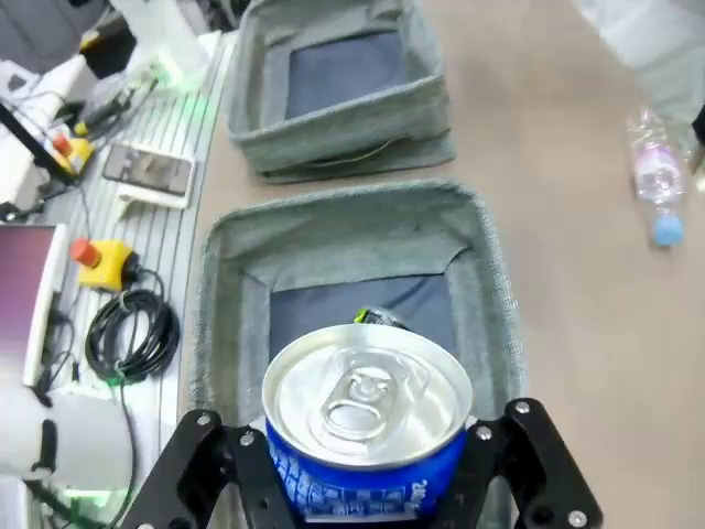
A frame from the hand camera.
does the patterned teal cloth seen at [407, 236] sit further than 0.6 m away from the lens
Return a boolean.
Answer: I can't tell, because I don't see any patterned teal cloth.
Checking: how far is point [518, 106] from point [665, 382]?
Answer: 0.346 m
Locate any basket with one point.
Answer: [343, 228]
